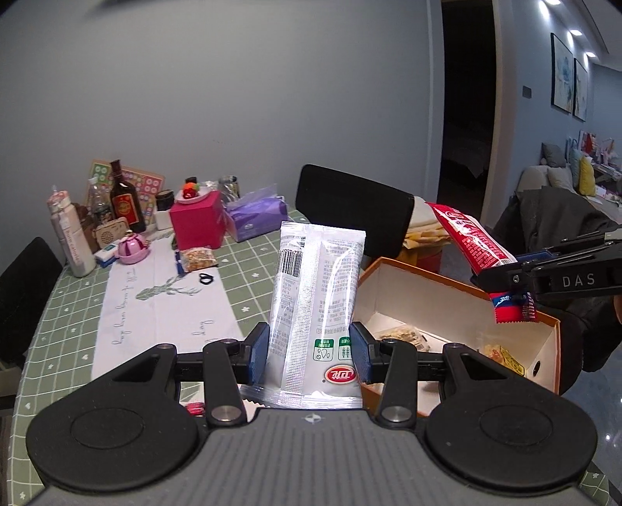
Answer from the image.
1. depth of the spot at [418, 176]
1332 millimeters
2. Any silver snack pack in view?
yep
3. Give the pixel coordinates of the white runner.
[163, 304]
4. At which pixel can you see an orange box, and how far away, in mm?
[447, 308], 397 millimeters
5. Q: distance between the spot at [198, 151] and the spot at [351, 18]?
770 millimeters
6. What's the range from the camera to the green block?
I can't see the green block here.
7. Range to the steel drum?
I can't see the steel drum here.
